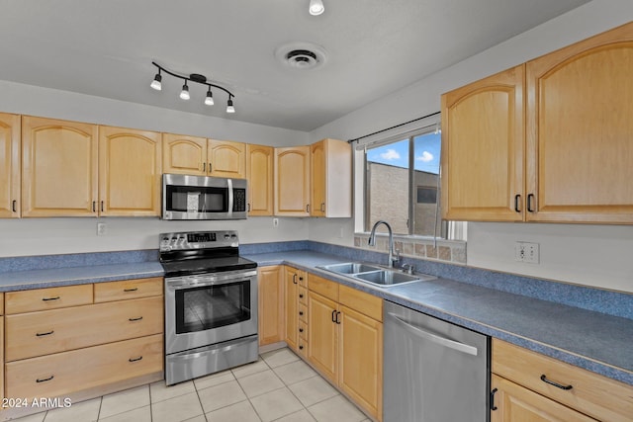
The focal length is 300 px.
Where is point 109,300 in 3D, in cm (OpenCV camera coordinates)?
(-155, 67, 227)

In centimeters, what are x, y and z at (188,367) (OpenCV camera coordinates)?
(-103, 126, 245)

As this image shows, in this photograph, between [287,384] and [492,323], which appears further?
[287,384]

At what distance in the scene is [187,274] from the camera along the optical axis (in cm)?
247

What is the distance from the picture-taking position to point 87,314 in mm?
2199

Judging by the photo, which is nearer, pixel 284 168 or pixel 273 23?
pixel 273 23

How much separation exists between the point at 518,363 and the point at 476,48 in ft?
5.89

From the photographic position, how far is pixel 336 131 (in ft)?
11.0

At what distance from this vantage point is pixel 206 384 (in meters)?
2.42

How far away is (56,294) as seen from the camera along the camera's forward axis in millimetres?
2113

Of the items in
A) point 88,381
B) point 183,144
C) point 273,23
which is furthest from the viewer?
point 183,144

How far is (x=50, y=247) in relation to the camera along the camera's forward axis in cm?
254

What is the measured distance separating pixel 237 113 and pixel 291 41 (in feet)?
4.88

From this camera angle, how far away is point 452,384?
1.43 m

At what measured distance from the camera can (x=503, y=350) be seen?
1.24 meters

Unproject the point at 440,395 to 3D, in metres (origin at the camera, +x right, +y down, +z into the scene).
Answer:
(0.61, 0.90, 1.48)

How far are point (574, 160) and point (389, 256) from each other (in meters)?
1.49

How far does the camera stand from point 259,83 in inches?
96.3

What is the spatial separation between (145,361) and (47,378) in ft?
1.92

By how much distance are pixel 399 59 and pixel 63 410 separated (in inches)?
131

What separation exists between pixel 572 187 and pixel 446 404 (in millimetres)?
1135

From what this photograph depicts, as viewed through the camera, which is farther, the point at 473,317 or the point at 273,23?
the point at 273,23

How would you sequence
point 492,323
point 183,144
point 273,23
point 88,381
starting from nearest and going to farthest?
1. point 492,323
2. point 273,23
3. point 88,381
4. point 183,144
